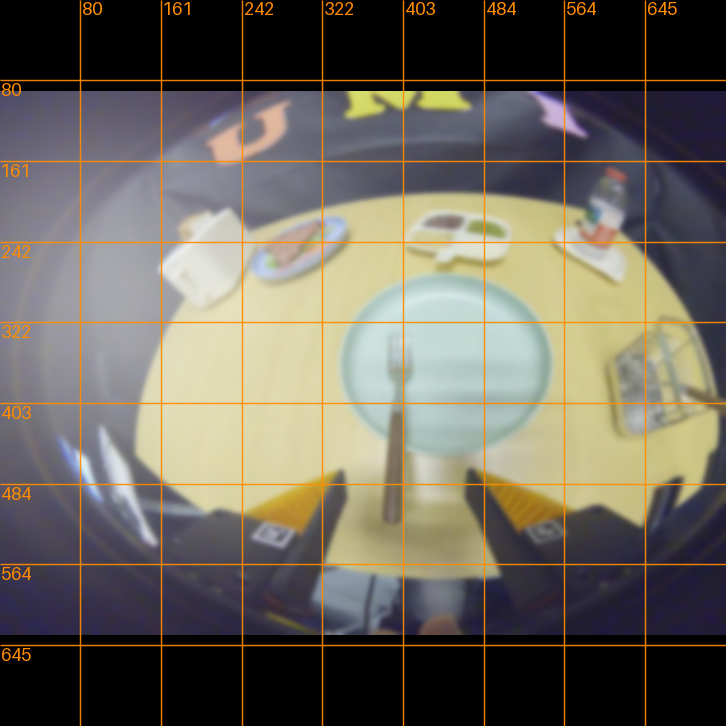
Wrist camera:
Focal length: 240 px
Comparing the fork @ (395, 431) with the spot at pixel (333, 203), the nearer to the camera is the fork @ (395, 431).
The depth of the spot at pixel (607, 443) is 0.134 m.
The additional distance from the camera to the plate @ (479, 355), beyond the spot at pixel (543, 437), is 0.054 m.
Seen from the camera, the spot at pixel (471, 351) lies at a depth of 0.227 m.
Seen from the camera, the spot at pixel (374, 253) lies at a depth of 0.360 m.
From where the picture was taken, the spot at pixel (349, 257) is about 0.372 m away.
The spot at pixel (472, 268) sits 0.290 m from the camera.
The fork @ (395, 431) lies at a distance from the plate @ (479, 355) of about 0.122 m.
